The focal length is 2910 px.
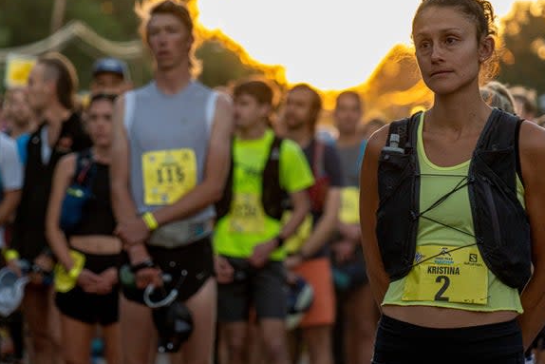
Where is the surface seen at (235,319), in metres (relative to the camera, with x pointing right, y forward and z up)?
(-0.22, 17.89, -0.85)

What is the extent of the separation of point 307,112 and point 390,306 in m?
11.2

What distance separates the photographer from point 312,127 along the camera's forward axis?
20022mm

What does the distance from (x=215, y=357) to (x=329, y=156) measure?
3066 mm

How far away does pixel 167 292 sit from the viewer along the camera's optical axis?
13.4 m

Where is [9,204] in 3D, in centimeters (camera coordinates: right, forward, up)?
(-178, 1969, -15)

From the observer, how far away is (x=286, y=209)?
1858 cm

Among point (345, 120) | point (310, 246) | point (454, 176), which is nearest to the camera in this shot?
point (454, 176)

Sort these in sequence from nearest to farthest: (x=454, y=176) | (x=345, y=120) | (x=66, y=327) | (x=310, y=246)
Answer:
(x=454, y=176)
(x=66, y=327)
(x=310, y=246)
(x=345, y=120)

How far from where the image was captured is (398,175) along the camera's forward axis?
866 cm

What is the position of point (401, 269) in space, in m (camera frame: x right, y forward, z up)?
(0.38, 8.57, -0.26)

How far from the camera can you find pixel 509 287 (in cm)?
845

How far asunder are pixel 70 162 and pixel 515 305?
28.1 feet

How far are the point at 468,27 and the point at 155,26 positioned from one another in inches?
217

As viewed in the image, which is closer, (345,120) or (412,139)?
(412,139)

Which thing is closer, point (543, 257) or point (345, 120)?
point (543, 257)

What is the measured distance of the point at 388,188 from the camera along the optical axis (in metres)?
8.69

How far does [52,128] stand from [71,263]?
233 cm

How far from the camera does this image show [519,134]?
8.51m

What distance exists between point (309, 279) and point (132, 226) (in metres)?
6.10

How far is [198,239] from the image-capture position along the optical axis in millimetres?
13805

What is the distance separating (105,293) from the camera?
16.0 meters

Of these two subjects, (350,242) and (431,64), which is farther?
(350,242)
